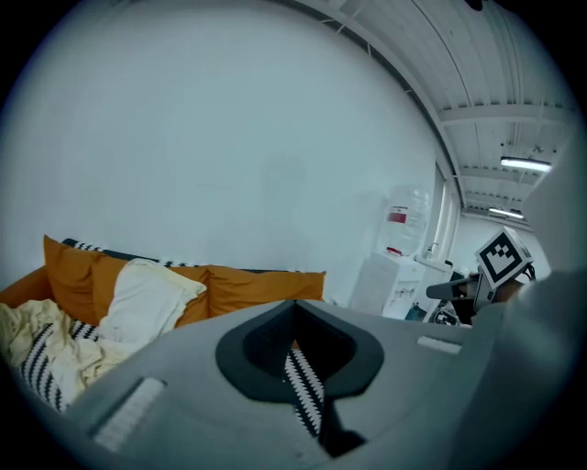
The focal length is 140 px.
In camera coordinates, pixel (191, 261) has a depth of 56.8 centimeters.
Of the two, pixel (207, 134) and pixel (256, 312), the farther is pixel (207, 134).
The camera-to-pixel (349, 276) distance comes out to 96.3 centimeters.
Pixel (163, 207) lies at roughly 47.8 centimeters from the camera.
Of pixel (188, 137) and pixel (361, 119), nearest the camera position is pixel (188, 137).
